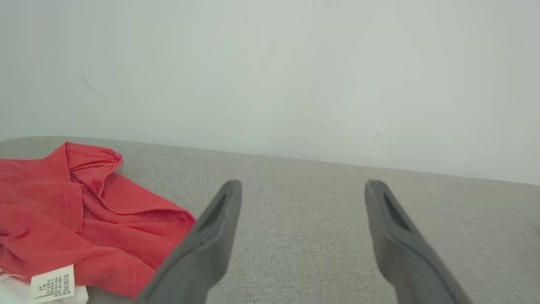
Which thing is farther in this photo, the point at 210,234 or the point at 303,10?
the point at 303,10

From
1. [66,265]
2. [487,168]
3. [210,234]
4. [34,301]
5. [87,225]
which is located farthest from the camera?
[487,168]

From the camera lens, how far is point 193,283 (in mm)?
73

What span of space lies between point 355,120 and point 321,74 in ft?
0.412

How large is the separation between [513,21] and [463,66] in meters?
0.126

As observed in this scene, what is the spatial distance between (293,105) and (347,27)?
17.3 cm

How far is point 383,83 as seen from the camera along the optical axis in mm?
611

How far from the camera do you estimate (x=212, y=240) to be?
3.21 inches

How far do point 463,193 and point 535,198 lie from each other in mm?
200

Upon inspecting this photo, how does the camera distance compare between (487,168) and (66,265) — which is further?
(487,168)

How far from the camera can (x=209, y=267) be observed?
0.261ft

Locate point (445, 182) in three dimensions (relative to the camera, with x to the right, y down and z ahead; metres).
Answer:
(0.298, 0.052, 0.510)

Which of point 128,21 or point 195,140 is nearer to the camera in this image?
point 128,21

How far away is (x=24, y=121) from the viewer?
0.601 meters

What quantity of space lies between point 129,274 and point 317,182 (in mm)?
263

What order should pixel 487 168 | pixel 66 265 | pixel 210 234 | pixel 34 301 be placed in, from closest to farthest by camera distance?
1. pixel 210 234
2. pixel 34 301
3. pixel 66 265
4. pixel 487 168

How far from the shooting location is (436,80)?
2.020ft

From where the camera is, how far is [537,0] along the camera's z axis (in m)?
0.555

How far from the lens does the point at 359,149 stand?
678 mm

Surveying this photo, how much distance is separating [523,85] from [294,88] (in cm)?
51.1

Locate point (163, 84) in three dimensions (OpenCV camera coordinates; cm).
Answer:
(-19.3, -12.2, 58.5)

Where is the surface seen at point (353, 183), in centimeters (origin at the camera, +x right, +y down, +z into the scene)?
(11.9, 4.6, 44.3)

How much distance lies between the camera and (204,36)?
551 mm
